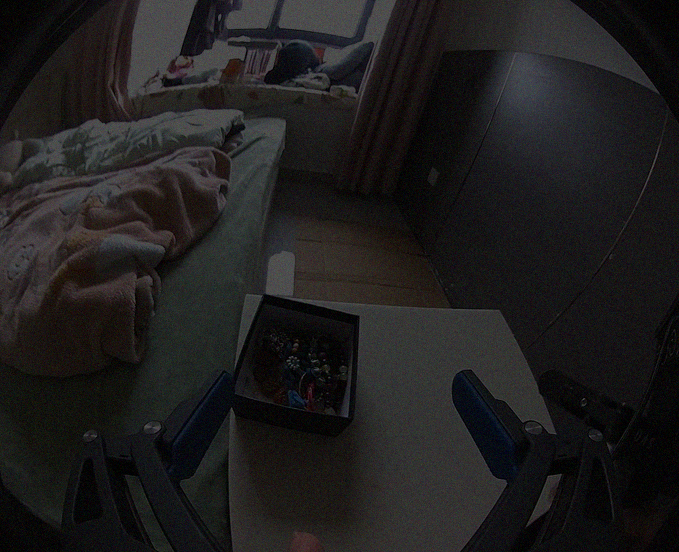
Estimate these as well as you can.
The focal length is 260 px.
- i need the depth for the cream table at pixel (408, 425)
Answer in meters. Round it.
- 0.26 m
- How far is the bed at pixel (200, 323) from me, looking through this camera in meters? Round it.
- 0.28 m
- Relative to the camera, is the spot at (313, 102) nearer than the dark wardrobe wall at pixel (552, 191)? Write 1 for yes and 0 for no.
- 0
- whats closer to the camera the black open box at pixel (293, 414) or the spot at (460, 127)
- the black open box at pixel (293, 414)
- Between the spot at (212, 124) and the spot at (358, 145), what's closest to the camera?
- the spot at (212, 124)
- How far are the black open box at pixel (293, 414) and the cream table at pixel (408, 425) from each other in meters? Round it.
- 0.14 m
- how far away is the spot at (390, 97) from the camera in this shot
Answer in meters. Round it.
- 1.15 m
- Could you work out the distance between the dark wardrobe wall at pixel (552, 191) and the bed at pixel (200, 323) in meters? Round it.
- 0.95 m
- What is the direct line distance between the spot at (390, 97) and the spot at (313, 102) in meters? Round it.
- 0.46 m
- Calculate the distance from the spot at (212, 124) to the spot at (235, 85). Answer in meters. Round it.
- 0.92 m
